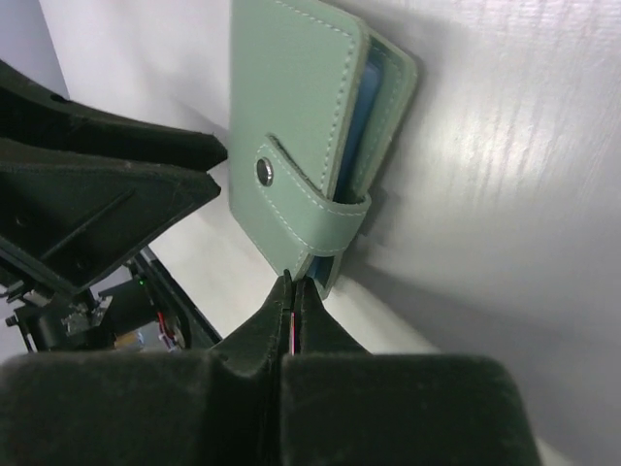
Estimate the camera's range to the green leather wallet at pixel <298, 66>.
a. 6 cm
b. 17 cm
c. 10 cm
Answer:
c
